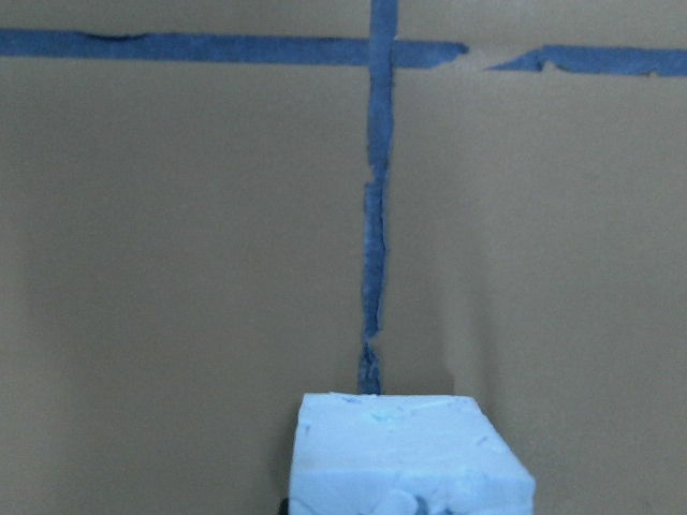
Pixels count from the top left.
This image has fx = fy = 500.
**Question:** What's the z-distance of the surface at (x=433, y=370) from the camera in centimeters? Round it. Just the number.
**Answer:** 19

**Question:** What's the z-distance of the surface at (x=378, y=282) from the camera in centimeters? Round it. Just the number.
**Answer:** 19

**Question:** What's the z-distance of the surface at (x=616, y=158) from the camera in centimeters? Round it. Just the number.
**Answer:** 19

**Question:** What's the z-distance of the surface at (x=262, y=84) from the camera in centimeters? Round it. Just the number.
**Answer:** 19

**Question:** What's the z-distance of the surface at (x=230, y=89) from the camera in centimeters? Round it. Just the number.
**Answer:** 19

